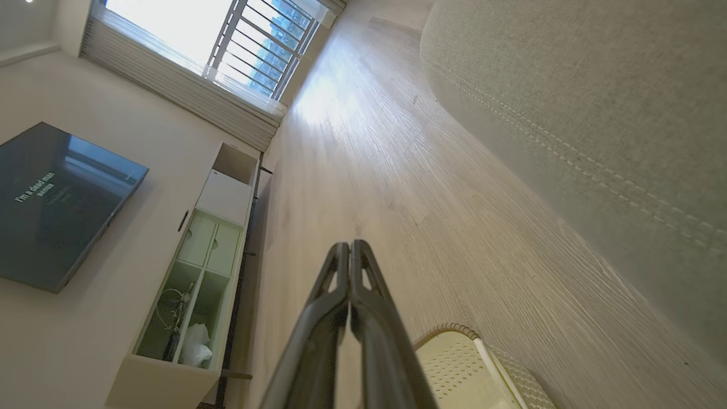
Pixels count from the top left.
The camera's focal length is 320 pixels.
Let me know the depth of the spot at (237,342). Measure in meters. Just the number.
1.71

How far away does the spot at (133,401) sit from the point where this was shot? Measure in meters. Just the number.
1.19

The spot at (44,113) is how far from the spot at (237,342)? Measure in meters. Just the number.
2.10

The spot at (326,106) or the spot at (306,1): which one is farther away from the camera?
spot at (306,1)

